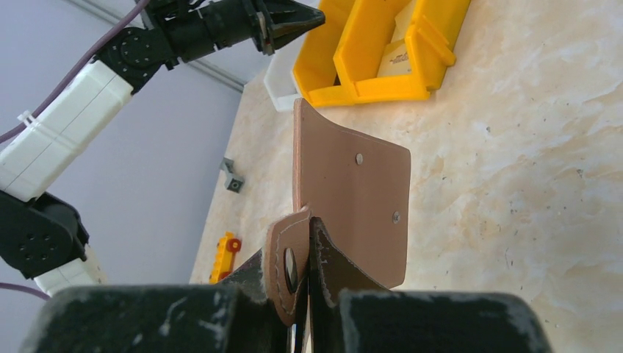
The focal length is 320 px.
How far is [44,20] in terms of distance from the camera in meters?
0.750

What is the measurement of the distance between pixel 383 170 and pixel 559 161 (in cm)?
14.8

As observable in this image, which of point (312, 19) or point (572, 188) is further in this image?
point (312, 19)

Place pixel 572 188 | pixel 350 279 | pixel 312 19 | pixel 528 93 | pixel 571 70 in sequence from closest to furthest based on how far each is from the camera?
pixel 350 279 → pixel 572 188 → pixel 571 70 → pixel 528 93 → pixel 312 19

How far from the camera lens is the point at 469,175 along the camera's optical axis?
295 mm

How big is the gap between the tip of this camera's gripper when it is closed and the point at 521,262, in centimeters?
19.0

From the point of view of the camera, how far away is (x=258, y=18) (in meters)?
0.400

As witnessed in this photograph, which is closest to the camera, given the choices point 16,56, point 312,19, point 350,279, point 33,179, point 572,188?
point 350,279

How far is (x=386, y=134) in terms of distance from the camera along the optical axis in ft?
1.324

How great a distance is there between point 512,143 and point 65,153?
47.3cm

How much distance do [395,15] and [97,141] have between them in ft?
2.432

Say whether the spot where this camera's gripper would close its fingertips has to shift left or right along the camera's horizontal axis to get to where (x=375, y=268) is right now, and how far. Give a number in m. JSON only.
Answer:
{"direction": "right", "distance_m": 0.043}

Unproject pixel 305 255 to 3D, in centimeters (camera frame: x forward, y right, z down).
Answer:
(9.5, -0.2, 2.3)

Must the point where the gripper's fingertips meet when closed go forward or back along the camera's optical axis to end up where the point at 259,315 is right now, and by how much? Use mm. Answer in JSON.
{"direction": "back", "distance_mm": 104}

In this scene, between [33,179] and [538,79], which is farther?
[33,179]

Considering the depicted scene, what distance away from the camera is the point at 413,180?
345mm

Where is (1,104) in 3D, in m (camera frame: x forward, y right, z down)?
(0.679, -0.669, -0.161)

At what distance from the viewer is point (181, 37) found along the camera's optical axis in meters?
0.402

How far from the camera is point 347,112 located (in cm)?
49.1

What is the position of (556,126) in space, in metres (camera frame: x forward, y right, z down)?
(0.249, 0.194, -0.041)

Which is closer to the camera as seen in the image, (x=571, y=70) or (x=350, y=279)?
(x=350, y=279)

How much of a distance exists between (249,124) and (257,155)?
0.149m

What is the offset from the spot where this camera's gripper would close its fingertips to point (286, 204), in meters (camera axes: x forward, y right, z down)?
(0.394, -0.040, 0.023)

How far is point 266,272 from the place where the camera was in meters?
0.079

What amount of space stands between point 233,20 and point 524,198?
38.5cm

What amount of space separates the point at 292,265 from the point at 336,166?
7.4 centimetres

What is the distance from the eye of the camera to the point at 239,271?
0.277 feet
